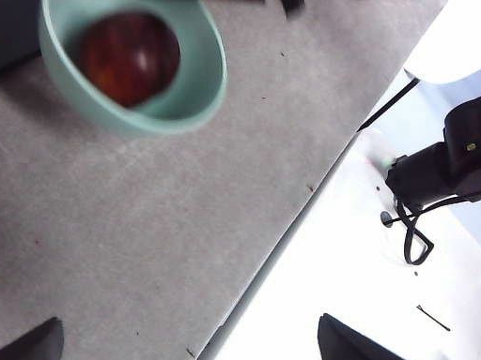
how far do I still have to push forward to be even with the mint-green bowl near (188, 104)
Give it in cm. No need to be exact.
approx. 21cm

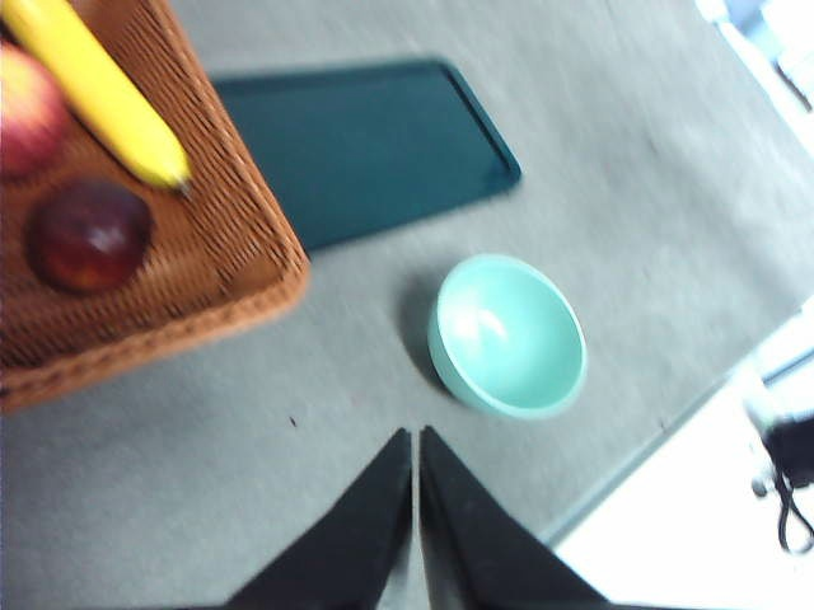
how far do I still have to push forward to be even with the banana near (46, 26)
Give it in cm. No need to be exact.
approx. 27cm

